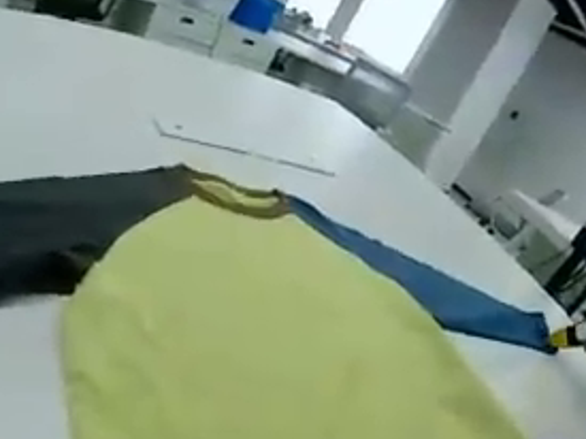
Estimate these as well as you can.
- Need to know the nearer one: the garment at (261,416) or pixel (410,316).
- the garment at (261,416)
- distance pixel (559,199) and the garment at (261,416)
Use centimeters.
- about 368 cm
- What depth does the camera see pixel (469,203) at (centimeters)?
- about 493 cm
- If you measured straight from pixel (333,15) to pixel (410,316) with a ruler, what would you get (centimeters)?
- about 693 cm
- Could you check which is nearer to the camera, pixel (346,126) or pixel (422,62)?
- pixel (346,126)
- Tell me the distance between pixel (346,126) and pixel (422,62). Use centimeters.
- about 416 cm
